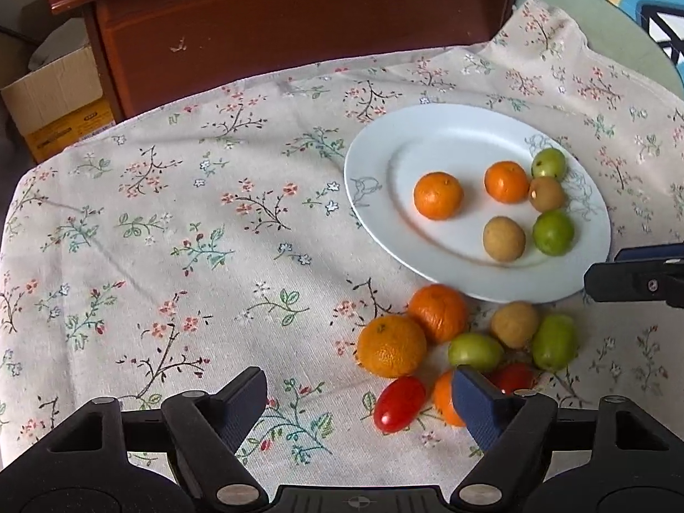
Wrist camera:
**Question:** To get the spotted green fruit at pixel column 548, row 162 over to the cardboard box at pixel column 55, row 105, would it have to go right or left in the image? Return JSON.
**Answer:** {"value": "left"}

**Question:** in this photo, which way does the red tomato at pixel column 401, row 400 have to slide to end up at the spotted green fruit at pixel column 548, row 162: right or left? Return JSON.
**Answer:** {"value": "right"}

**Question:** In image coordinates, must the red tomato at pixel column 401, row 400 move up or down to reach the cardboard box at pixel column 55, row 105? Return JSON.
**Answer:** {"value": "up"}

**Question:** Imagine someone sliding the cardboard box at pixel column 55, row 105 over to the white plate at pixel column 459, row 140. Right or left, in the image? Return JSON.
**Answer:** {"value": "right"}

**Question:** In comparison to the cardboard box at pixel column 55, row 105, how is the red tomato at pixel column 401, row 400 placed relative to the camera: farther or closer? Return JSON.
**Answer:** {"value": "closer"}

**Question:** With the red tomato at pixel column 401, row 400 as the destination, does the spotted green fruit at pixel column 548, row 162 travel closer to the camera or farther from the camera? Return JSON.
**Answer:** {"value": "closer"}

